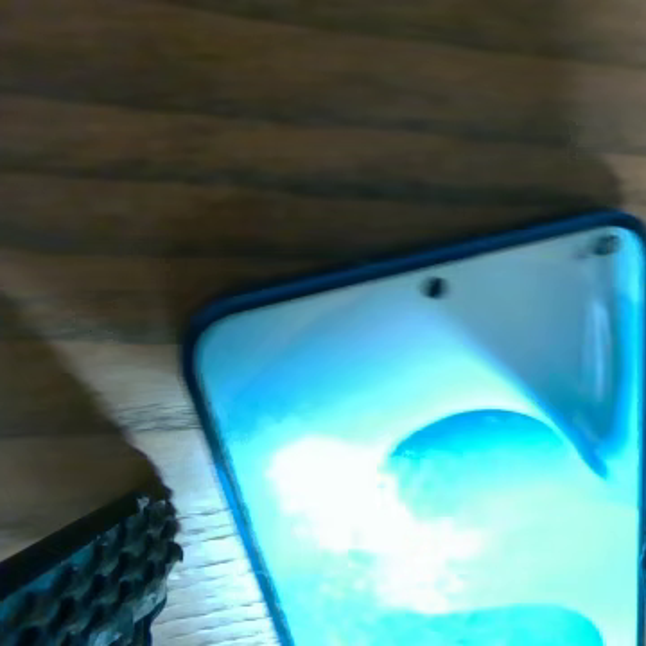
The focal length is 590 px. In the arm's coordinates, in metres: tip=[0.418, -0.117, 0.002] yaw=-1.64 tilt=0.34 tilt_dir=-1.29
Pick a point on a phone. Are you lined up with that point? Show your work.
Phone: pixel (419, 384)
Where the gripper would land: (397, 513)
Offset right in the picture ≈ 0.003 m
Offset up in the picture ≈ 0.024 m
Picture right, in the arm's axes = (cos(yaw), sin(yaw)) = (cos(-1.64), sin(-1.64)) = (-0.069, -0.998)
Picture up, in the arm's axes = (-sin(yaw), cos(yaw)) = (0.998, -0.069)
Move = offset right × picture right + offset up × picture up = 0.003 × (-0.069, -0.998) + 0.024 × (0.998, -0.069) = (0.024, -0.005) m
New position = tip + move = (0.418, -0.117) + (0.024, -0.005) = (0.442, -0.122) m
Distance to move = √(0.024² + (-0.005)²) = 0.025 m
Lined up (within 0.02 m)? 0.025 ≥ 0.02, so no
